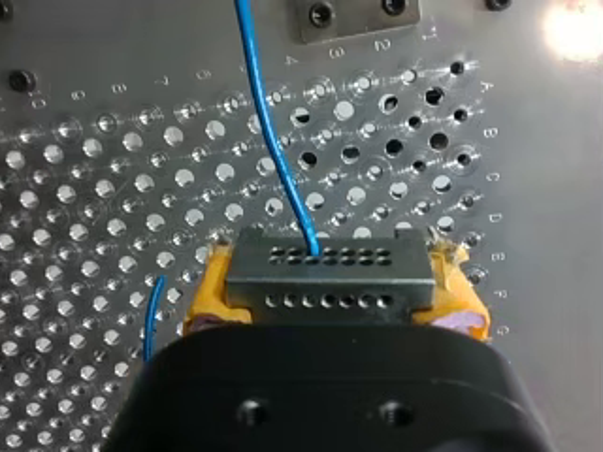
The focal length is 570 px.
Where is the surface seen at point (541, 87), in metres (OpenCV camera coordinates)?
(0.112, -0.064, 0.261)

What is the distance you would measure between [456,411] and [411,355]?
12 millimetres

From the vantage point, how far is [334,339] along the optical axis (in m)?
0.087

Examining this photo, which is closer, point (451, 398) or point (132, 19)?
point (451, 398)

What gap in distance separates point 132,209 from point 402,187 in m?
0.135

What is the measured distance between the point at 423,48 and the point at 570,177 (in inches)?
3.78

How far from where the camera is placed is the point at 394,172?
277mm

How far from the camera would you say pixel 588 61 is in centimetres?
25.5

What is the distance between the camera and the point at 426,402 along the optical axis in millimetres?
74

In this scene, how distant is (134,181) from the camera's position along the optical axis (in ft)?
0.933

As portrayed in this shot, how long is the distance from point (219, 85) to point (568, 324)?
21.7 centimetres

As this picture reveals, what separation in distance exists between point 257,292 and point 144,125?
0.181 meters

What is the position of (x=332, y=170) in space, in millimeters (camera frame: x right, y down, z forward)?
(15, -27, 274)

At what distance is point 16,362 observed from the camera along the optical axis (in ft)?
1.060

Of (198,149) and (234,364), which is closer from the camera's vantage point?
(234,364)

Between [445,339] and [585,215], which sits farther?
[585,215]

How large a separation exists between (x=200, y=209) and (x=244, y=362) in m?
0.211

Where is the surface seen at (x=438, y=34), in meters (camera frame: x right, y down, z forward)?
(0.063, -0.088, 0.260)

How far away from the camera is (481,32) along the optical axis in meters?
0.258

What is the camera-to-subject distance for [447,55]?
10.27 inches

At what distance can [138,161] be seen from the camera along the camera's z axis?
0.921 feet
